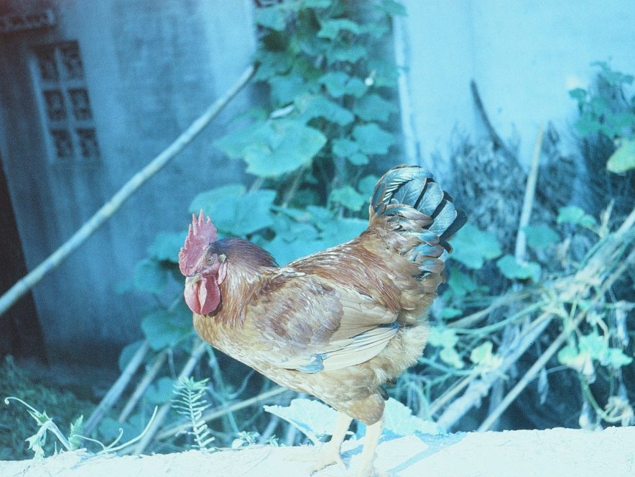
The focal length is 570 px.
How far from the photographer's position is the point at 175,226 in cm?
471

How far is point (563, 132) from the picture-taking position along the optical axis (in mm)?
4335

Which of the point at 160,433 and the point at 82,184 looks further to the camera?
the point at 82,184

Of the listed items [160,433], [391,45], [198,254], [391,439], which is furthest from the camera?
[391,45]

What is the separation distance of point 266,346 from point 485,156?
2.97 metres

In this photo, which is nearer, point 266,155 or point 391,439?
point 391,439

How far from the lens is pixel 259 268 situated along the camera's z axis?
205 cm

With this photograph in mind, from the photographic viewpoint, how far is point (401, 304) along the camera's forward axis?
2091mm

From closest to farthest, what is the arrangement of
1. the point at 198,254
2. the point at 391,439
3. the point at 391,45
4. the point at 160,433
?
1. the point at 198,254
2. the point at 391,439
3. the point at 160,433
4. the point at 391,45

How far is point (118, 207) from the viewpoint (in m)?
3.64

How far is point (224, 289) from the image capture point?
1.97 metres

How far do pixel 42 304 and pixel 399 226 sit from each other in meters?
3.77

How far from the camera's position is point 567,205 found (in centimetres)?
433

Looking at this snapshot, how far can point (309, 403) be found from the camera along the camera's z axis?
100 inches

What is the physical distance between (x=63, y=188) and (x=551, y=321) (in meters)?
4.04

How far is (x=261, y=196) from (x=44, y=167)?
237cm

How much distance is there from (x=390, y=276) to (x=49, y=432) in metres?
2.63

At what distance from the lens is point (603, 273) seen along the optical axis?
146 inches

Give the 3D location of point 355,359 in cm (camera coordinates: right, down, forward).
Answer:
(13, 41, 195)

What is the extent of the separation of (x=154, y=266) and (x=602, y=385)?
3064mm

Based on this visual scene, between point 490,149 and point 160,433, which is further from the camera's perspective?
point 490,149

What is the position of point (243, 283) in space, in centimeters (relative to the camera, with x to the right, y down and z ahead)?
(-25, 16, 199)

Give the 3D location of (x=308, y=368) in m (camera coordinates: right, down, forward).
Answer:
(-0.03, 0.44, 1.93)
